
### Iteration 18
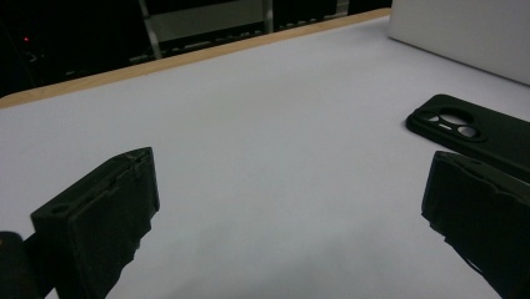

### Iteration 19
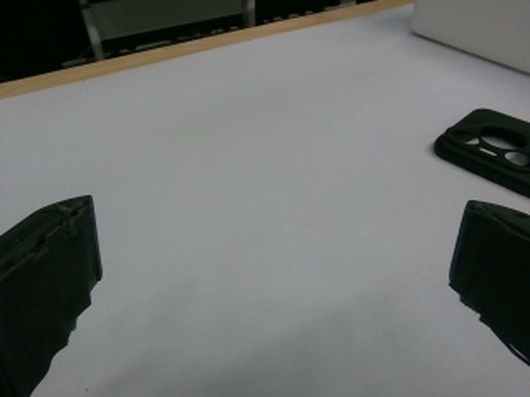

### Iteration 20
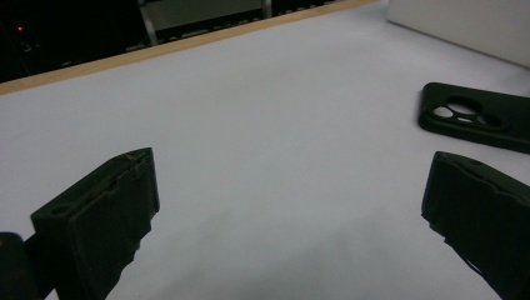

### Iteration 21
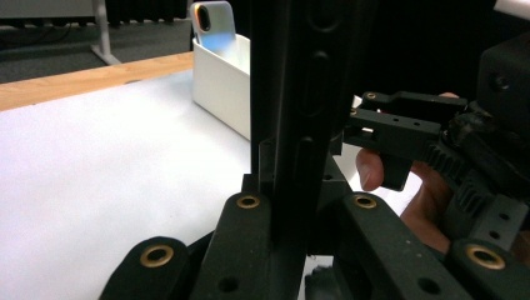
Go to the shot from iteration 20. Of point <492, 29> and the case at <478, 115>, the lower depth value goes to the case at <478, 115>.
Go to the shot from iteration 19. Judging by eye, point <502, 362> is 6.2 in from the camera.
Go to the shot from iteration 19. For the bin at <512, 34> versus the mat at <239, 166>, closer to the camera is the mat.
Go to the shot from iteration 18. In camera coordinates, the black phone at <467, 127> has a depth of 9.6 in.
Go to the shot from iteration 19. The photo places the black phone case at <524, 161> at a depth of 9.7 in.
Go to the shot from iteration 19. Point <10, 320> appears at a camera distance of 2.2 in.
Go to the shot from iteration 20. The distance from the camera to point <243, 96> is 11.4 in.
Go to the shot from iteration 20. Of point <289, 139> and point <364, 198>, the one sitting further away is point <289, 139>.
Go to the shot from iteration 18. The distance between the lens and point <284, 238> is 7.0 in.
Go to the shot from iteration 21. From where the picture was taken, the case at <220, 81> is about 14.1 in away.
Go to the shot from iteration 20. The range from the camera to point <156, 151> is 9.1 in.
